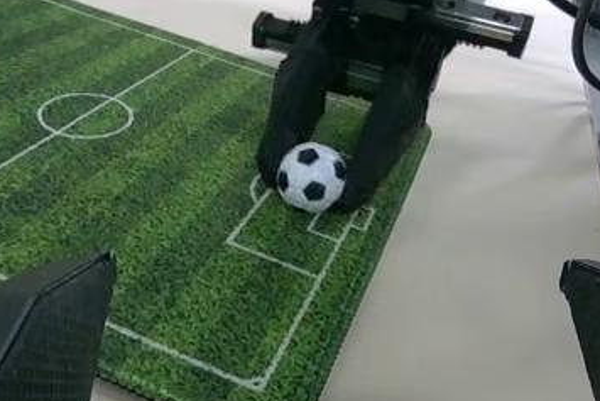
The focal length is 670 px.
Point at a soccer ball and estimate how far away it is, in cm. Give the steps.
Location: (313, 168)
Endpoints: (279, 166), (343, 187)
Span in the image = √((343 − 279)² + (187 − 166)²) = 67 px
Physical span ≈ 2.2 cm
Depth = focal length × physical span / span in the image = 670 × 2.2 / 67 = 22.0 cm
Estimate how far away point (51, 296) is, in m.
0.080
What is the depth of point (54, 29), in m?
0.301
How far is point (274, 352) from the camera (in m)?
0.164
